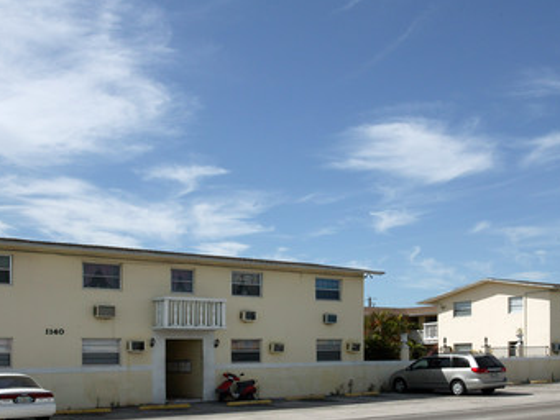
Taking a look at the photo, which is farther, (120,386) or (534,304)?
(534,304)

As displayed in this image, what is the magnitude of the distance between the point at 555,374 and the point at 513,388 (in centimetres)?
716

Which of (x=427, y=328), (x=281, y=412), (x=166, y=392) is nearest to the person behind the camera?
(x=281, y=412)

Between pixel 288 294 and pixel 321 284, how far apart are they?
178cm

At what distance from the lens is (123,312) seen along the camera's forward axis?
26848 mm

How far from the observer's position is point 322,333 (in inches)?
1273

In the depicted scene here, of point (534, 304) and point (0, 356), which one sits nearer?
point (0, 356)

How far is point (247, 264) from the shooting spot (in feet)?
98.0

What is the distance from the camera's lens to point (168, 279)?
28.2 metres

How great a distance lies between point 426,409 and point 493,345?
80.2 ft

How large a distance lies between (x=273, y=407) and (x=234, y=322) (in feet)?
13.9

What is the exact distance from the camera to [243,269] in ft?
98.9

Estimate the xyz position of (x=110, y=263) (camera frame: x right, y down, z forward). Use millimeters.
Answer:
(-5585, 1772, 26981)

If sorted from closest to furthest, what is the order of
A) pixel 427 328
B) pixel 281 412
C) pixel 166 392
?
pixel 281 412 → pixel 166 392 → pixel 427 328

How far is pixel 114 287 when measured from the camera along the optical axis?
88.3 feet

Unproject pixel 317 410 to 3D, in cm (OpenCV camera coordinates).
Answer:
(115, 613, 2479)

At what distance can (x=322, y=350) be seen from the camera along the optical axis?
3238 cm

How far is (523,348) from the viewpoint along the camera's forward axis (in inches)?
1727

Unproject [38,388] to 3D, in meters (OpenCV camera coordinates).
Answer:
(-6.15, 4.55, 20.73)

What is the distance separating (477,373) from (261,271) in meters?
9.06

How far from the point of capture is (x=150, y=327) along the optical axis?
27.3 m

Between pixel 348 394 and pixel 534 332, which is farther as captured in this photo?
pixel 534 332

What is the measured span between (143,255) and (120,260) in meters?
0.77
